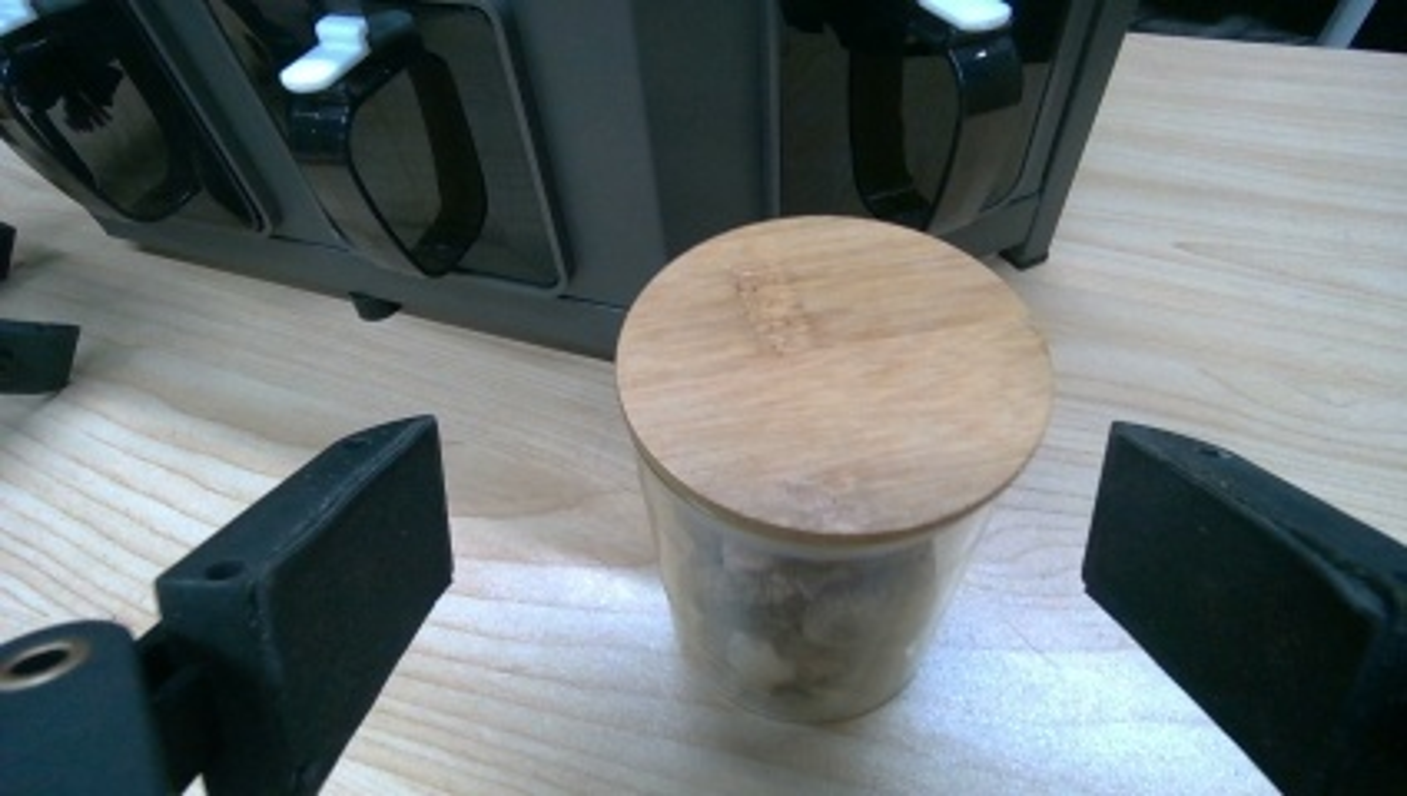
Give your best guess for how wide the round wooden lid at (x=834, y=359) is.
0.065 m.
